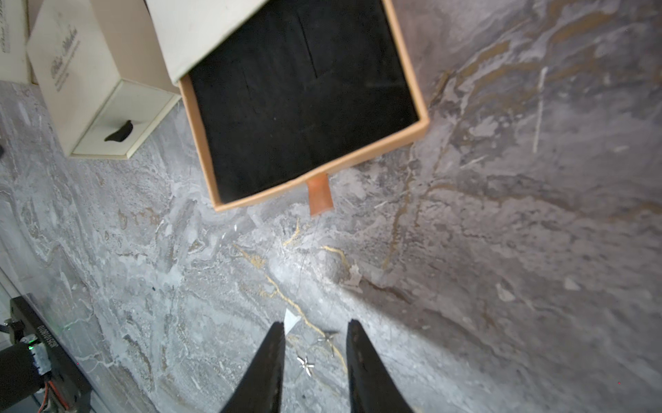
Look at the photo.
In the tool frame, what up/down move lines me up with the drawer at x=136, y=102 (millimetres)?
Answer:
up: 77mm
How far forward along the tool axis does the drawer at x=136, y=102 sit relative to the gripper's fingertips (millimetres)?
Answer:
about 85mm
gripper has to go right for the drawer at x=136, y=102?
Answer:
no
